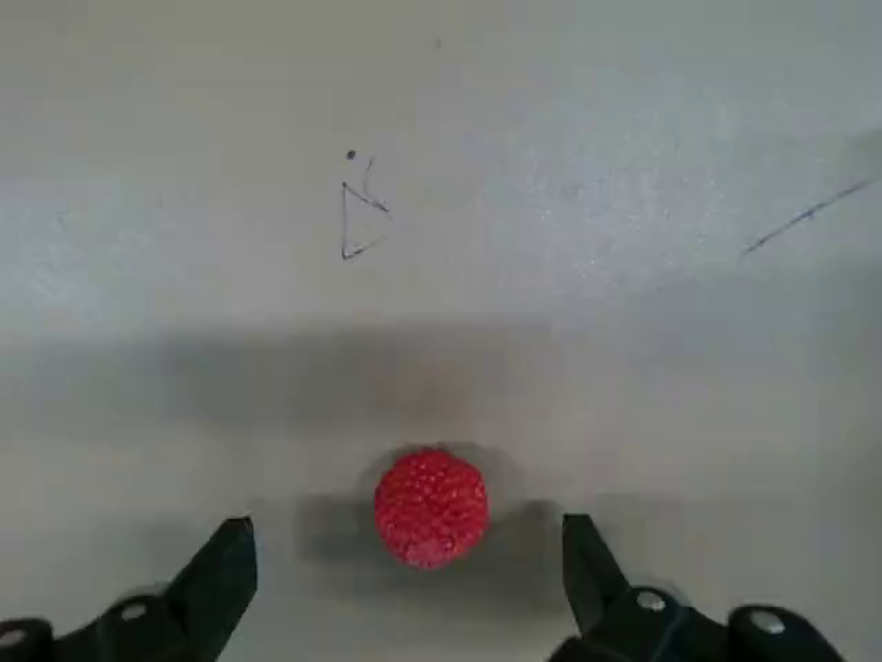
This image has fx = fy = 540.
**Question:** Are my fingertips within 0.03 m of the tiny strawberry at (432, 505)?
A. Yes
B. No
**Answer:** A

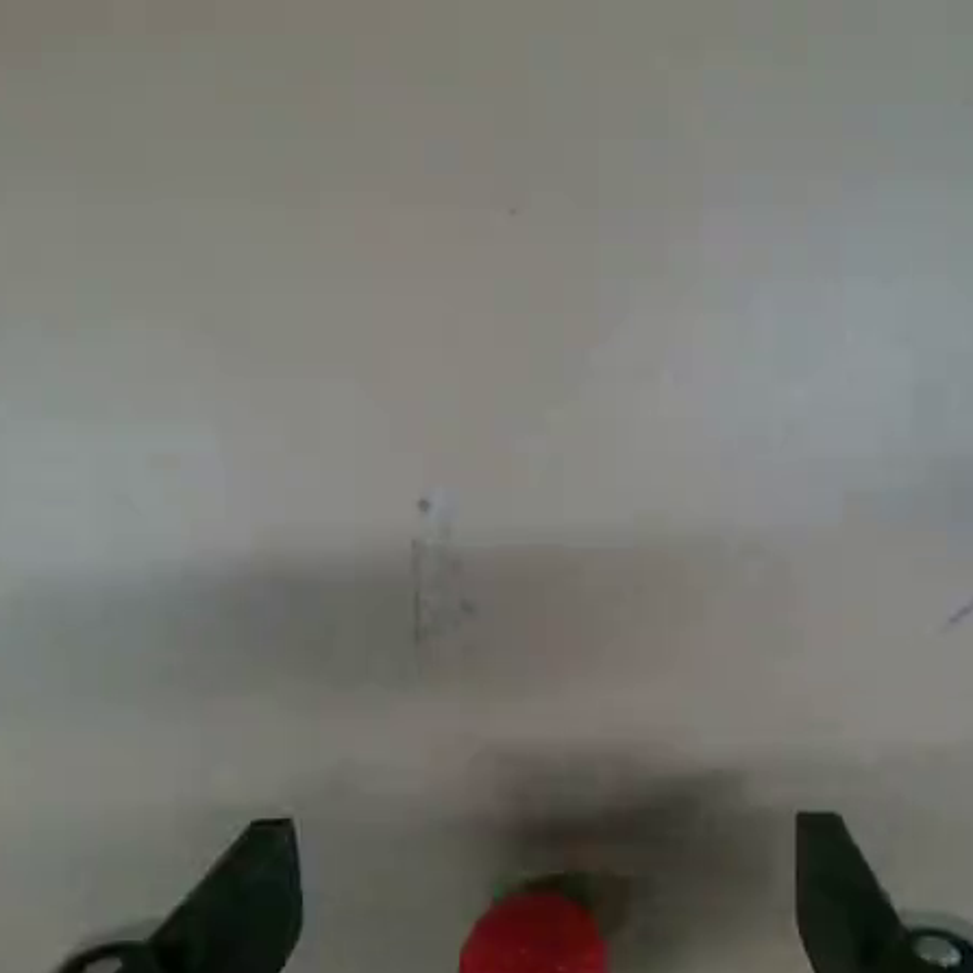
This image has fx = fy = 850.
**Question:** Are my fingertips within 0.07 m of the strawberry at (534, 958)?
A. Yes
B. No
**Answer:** A

